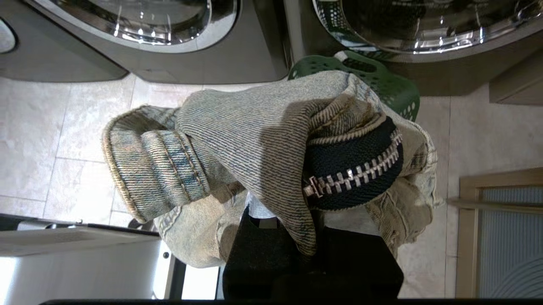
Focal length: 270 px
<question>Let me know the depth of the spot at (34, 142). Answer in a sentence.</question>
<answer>From the viewpoint of this photo, the spot at (34, 142) is 1316mm away.</answer>
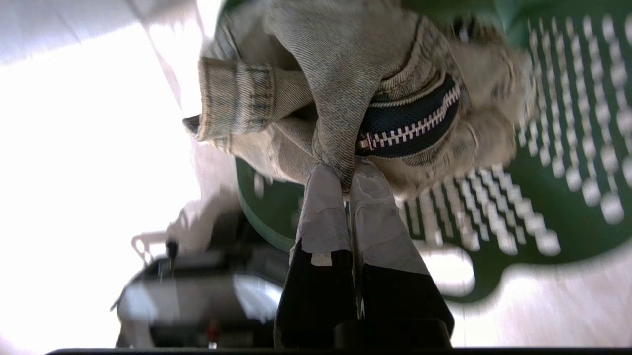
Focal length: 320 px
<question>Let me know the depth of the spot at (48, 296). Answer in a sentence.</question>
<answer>From the viewpoint of this photo, the spot at (48, 296) is 1015mm away.</answer>
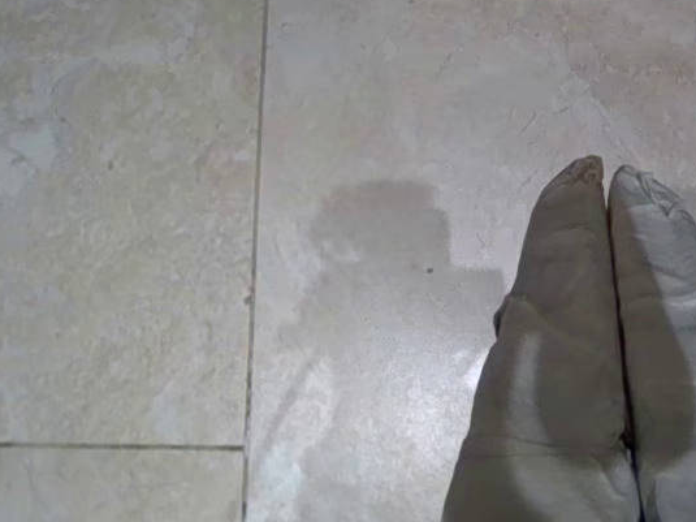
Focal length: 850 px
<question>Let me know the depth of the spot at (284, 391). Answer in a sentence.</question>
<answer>From the viewpoint of this photo, the spot at (284, 391) is 650mm away.</answer>
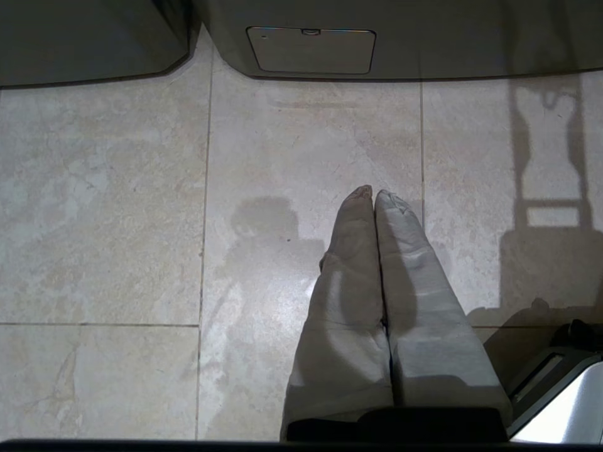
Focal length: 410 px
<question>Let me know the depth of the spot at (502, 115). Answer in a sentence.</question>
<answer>From the viewpoint of this photo, the spot at (502, 115) is 628mm away.</answer>
